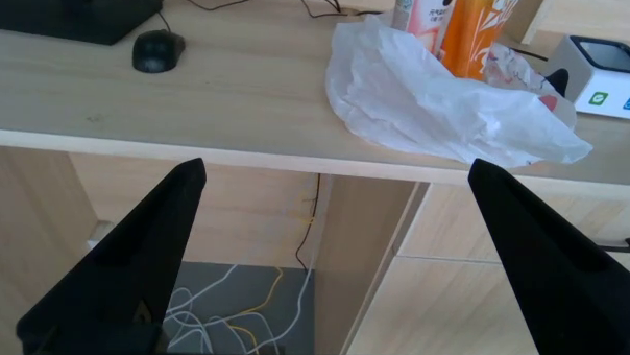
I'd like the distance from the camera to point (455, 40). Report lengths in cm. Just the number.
40.5
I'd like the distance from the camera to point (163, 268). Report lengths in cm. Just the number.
9.4
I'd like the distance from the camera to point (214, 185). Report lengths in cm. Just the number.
97.8
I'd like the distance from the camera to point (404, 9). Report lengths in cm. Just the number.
38.1
